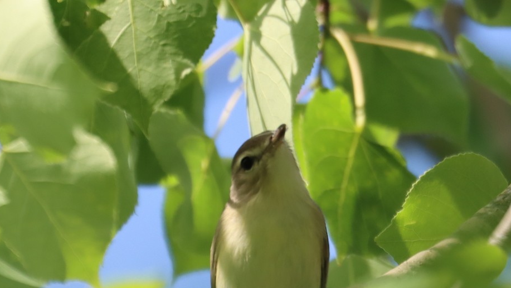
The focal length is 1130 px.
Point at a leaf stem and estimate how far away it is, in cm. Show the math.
Location: (407, 47)
Opposite edges: (350, 34), (456, 57)
Size in pixels = sqrt((456 - 350)^2 + (57 - 34)^2) = 108 px
True size ≈ 3.4 cm
Distance from the camera = focal length * true size / size in pixels = 1130 * 3.4 / 108 = 35.6 cm
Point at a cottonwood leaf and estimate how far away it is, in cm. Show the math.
Location: (350, 174)
Opposite edges: (320, 91), (377, 254)
Size in pixels = sqrt((377 - 320)^2 + (254 - 91)^2) = 173 px
True size ≈ 5.1 cm
Distance from the camera = focal length * true size / size in pixels = 1130 * 5.1 / 173 = 33.3 cm
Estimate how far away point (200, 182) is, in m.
0.351
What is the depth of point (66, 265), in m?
0.259
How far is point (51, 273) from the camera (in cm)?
25.6
